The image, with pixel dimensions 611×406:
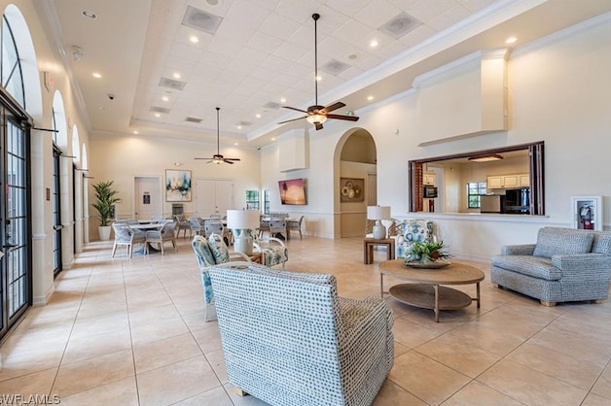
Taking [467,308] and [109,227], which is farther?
[109,227]

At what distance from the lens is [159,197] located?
11.3 m

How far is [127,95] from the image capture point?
22.3 ft

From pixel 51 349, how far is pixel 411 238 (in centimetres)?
519

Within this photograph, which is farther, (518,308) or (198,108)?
(198,108)

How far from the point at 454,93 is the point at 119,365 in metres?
6.52

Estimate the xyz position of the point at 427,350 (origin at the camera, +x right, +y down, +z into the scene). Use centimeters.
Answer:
(105, 127, 247)

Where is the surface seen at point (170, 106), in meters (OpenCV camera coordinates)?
(-3.95, -2.84, 8.40)

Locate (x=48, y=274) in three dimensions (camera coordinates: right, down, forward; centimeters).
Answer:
(-347, 96, 385)

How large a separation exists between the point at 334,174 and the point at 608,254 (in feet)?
22.2

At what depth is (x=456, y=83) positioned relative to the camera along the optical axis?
5591 mm

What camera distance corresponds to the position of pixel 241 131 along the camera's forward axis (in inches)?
447

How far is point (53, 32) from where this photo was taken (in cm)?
407

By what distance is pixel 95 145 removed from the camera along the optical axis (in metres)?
10.1

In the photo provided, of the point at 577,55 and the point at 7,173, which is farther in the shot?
the point at 577,55

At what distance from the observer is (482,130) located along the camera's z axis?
528 centimetres

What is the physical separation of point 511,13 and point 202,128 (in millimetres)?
9438

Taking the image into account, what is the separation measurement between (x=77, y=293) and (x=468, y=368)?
4.88m

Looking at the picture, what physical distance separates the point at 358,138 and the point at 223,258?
8938 millimetres

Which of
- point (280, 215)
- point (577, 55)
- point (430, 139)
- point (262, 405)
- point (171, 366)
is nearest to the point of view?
point (262, 405)

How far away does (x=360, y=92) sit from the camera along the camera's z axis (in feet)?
22.9

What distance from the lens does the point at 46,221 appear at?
3.75 metres

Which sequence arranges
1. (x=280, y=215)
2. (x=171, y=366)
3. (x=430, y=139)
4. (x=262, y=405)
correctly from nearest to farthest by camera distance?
(x=262, y=405) → (x=171, y=366) → (x=430, y=139) → (x=280, y=215)
